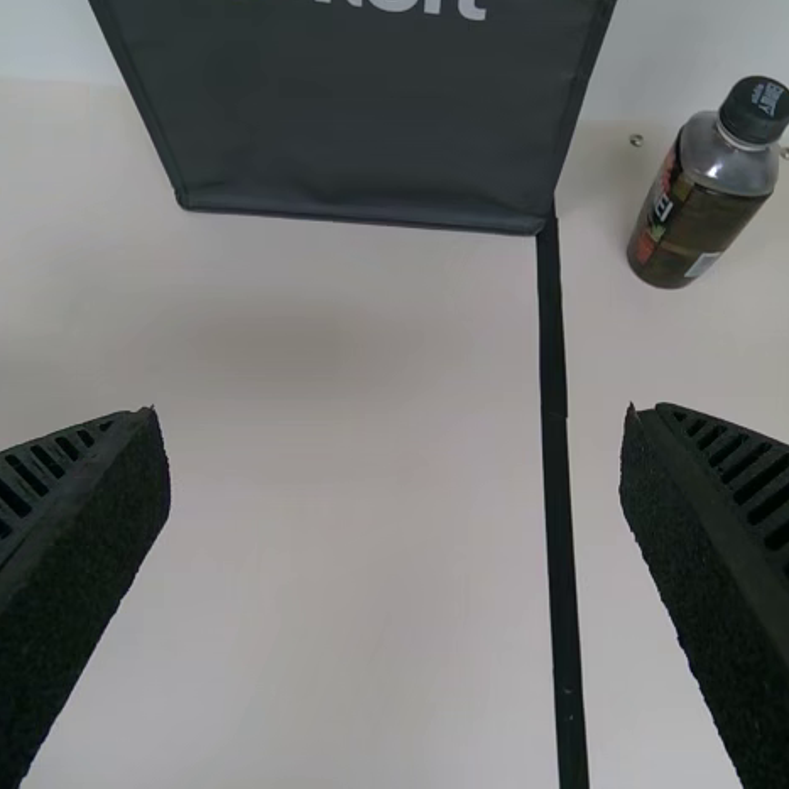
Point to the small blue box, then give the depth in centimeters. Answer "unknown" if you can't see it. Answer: unknown
